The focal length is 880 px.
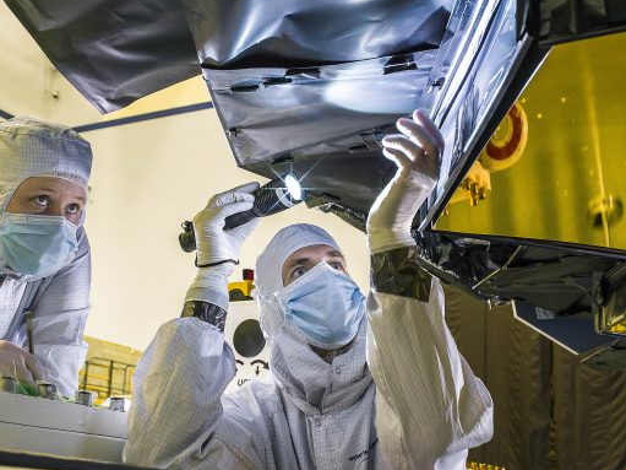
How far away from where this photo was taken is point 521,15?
1095mm

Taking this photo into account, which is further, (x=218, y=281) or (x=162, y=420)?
(x=218, y=281)

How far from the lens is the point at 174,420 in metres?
1.76

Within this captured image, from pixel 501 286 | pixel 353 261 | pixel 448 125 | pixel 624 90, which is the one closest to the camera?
pixel 624 90

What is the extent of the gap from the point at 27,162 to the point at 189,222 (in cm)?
52

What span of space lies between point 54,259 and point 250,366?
3660mm

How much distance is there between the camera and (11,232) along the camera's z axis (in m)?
2.40

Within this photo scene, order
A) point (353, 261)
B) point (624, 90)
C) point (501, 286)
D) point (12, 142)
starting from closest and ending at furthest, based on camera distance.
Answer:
point (624, 90) → point (501, 286) → point (12, 142) → point (353, 261)

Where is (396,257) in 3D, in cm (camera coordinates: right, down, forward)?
(15, 4, 157)

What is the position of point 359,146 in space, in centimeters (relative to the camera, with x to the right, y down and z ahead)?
(11, -20, 200)

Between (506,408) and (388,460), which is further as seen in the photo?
(506,408)

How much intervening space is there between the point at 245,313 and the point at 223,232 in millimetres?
3524

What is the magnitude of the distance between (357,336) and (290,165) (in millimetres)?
442

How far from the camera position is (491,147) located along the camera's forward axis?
4.42ft

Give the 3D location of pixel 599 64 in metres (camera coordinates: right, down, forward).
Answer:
(0.36, -0.22, 1.12)

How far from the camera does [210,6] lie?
59.6 inches

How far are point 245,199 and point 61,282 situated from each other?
0.71m

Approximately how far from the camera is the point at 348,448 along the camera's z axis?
70.1 inches

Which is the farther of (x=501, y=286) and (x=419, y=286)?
(x=501, y=286)

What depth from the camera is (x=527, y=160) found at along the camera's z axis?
1339 millimetres

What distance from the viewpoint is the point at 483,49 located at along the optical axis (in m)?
1.32

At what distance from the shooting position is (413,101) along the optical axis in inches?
71.5

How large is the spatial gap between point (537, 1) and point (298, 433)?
111 cm
